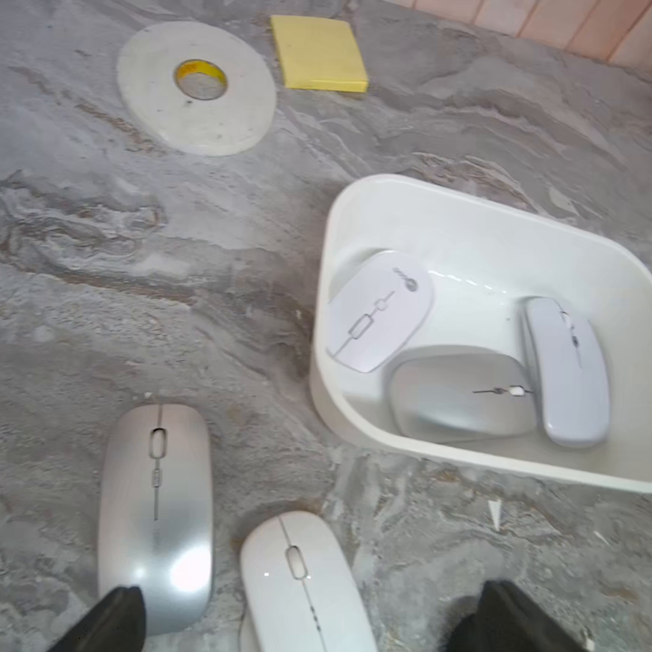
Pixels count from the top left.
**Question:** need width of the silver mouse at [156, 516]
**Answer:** 54 millimeters

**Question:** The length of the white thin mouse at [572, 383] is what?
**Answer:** 105 millimeters

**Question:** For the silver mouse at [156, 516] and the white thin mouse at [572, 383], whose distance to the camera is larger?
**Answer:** the white thin mouse

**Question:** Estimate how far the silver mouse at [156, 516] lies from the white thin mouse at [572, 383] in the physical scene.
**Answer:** 283 millimeters

